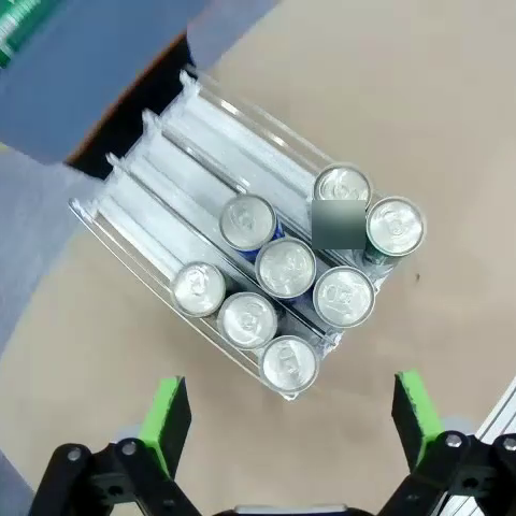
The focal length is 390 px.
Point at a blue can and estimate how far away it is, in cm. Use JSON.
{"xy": [248, 220], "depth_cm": 33.3}
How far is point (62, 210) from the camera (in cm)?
147.3
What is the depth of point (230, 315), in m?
0.339
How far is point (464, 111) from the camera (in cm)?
47.8
